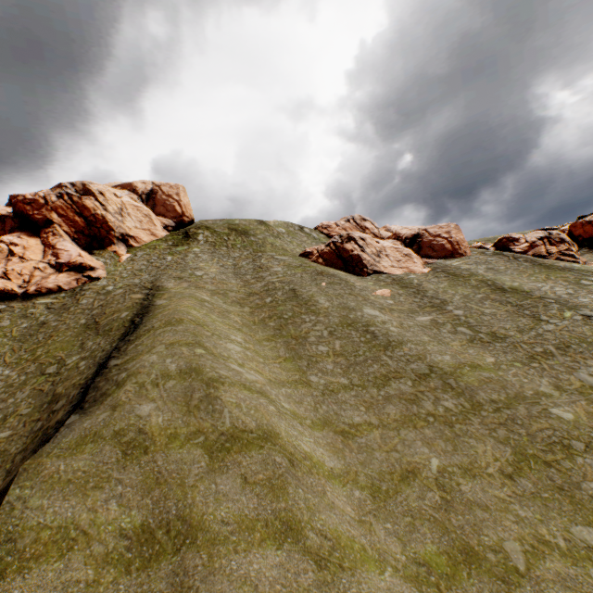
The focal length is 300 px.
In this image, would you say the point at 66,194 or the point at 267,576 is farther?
the point at 66,194

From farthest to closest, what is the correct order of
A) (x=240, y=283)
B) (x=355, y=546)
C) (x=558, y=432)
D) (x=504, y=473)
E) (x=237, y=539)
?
1. (x=240, y=283)
2. (x=558, y=432)
3. (x=504, y=473)
4. (x=355, y=546)
5. (x=237, y=539)

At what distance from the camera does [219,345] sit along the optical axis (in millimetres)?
19734

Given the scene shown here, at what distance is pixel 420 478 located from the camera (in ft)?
45.1

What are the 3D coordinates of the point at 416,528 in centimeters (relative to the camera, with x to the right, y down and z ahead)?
(476, 921, 1177)

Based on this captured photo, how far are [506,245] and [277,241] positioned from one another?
3717 centimetres

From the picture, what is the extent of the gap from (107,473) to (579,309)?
35.4m

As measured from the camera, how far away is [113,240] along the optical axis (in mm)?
43875

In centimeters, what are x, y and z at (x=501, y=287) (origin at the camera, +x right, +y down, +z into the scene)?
(2226, -95, 3216)

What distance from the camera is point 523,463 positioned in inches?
574

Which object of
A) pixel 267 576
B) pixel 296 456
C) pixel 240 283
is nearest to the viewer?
pixel 267 576

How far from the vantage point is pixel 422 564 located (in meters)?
10.6

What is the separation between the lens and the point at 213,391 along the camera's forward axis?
14.5 meters

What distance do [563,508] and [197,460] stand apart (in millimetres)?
15580

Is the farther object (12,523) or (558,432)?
(558,432)

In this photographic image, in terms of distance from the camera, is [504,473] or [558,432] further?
[558,432]

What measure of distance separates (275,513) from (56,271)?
39665 mm

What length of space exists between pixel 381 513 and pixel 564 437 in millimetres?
11319

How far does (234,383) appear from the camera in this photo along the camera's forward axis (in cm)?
1558

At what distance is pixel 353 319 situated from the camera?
1064 inches

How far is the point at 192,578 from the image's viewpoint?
8328mm

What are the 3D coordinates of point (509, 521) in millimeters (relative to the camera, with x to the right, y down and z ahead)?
(8707, 9200, 12141)

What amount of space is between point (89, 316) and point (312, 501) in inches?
1134
